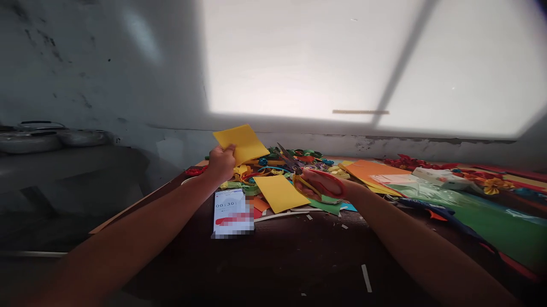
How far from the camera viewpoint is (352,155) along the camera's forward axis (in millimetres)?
871

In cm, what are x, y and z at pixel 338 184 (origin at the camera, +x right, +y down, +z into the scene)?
(12.4, 8.3, 26.3)

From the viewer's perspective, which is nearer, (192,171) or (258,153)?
(258,153)

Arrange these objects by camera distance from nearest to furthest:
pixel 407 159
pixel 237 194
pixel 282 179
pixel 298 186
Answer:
pixel 298 186 < pixel 237 194 < pixel 282 179 < pixel 407 159

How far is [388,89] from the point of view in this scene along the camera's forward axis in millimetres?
658

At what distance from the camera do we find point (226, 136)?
35.6 centimetres

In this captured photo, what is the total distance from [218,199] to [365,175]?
20.19 inches

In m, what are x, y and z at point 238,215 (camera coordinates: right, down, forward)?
(-0.079, 0.175, 0.284)

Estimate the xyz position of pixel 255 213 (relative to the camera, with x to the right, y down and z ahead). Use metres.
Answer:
(-0.044, 0.177, 0.297)

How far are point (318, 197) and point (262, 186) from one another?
149 mm

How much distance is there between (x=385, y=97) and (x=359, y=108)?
5.36 inches

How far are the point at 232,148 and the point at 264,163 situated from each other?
20.5 cm

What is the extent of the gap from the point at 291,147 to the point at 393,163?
0.55m

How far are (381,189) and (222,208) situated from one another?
18.24 inches

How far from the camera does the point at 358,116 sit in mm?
723

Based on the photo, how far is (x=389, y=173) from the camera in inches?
21.95

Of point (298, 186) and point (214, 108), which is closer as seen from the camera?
point (298, 186)

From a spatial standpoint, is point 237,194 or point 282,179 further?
point 282,179

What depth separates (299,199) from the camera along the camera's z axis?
33.9cm

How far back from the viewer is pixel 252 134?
1.231 feet

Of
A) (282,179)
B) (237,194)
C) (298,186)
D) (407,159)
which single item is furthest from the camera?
(407,159)

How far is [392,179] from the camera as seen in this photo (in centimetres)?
48.7

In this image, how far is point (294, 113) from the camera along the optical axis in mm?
712
